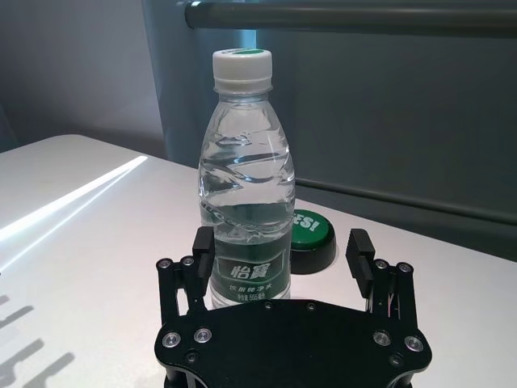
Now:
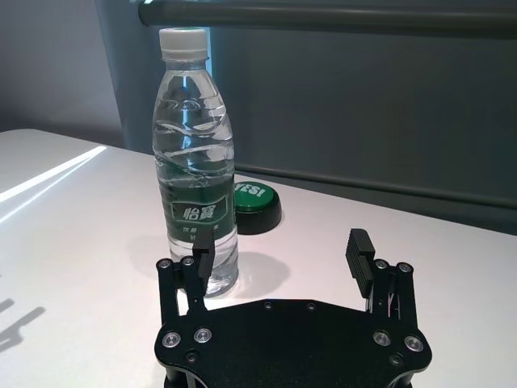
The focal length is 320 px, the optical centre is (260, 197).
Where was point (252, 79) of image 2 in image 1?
[299, 83]
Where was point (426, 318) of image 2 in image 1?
out of view
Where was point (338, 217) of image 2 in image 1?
[401, 254]
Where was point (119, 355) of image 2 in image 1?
out of view
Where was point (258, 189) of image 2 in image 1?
[311, 221]
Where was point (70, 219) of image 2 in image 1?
[107, 241]
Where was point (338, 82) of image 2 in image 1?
[394, 88]
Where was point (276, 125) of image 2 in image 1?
[323, 132]
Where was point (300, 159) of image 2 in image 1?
[347, 169]
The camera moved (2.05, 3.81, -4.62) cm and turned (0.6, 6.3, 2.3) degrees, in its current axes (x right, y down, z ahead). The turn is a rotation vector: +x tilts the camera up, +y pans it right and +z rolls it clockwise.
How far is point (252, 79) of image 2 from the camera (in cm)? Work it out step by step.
Match in image 1: (299, 83)
Lens distortion: small
Corrected for the turn = (299, 83) rotated by (-0.6, -6.3, -2.3) degrees = (259, 87)
Shift in y = 87 - 79 = 8 px, too small to triangulate
Estimated depth ≈ 93.1 cm
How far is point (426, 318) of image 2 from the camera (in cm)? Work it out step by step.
Match in image 1: out of view, so can't triangulate
Estimated depth ≈ 28.8 cm
